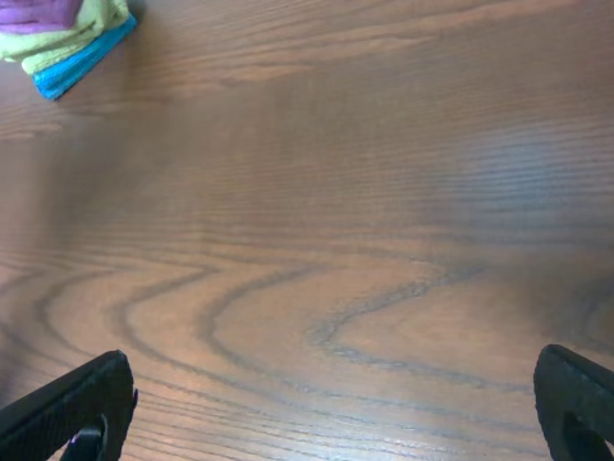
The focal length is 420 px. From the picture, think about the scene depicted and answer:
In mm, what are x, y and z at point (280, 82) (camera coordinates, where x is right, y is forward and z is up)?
(-23, 366, 130)

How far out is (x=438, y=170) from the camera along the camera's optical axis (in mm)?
268

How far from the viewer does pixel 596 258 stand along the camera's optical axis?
8.25 inches

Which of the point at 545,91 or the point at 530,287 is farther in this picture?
the point at 545,91

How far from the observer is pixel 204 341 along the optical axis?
0.306 metres

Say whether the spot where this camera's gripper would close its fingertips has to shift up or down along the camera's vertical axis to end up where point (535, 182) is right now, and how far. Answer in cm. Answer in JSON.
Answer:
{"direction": "up", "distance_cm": 6.3}

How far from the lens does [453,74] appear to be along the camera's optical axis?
0.944 ft

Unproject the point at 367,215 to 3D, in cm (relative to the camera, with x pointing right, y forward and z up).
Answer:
(4.1, 28.0, 1.0)

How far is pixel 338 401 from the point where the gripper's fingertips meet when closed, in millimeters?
166

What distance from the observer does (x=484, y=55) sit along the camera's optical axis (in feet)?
0.926

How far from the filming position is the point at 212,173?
1.197 ft

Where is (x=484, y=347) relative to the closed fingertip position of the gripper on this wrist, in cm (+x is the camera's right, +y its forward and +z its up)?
(9.2, 12.5, -2.9)

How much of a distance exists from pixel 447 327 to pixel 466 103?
15.0 centimetres

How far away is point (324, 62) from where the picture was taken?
351 mm

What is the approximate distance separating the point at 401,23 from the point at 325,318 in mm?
238

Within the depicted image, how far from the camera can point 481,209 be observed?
9.70 inches

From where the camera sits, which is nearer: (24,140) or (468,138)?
(468,138)

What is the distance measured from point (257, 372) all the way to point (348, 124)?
0.190 metres

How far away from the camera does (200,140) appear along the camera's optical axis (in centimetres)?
38.9

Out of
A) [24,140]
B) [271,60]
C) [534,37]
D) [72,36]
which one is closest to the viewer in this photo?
[534,37]

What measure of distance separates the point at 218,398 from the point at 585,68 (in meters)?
0.318

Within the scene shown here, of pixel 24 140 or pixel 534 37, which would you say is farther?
pixel 24 140

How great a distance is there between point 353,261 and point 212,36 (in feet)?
1.009

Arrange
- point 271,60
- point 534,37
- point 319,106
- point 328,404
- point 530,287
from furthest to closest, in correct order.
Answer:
1. point 271,60
2. point 319,106
3. point 534,37
4. point 328,404
5. point 530,287

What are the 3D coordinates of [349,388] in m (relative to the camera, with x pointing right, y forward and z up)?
(0.026, 0.245, -0.094)

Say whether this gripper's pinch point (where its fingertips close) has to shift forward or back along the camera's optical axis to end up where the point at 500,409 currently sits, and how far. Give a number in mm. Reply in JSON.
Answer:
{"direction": "forward", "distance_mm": 111}

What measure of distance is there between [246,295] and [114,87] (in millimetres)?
339
